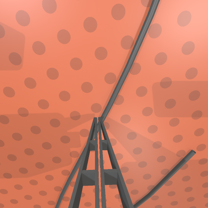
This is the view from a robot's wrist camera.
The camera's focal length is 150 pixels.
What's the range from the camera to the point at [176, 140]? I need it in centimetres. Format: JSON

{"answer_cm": 13.8}

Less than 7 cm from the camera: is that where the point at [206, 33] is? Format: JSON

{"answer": false}

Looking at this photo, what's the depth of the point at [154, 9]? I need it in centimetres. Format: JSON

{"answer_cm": 9.0}

